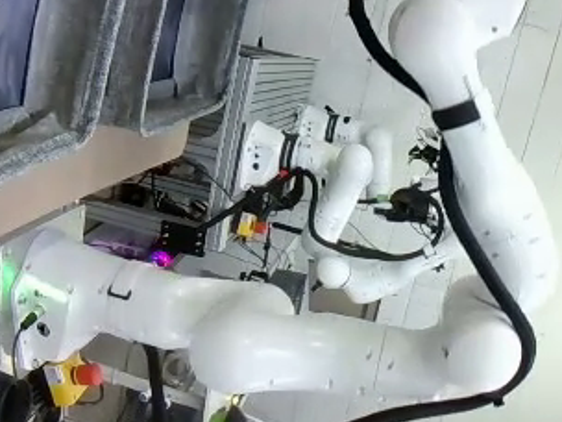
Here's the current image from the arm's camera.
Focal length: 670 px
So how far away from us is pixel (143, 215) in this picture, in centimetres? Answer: around 217.1 cm
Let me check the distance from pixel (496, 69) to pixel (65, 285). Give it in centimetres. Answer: around 305.7 cm
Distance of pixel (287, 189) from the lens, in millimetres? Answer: around 2191 mm
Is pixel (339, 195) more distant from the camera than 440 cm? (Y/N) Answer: N
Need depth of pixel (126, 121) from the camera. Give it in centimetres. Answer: around 71.5 cm
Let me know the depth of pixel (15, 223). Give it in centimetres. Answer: around 66.1 cm
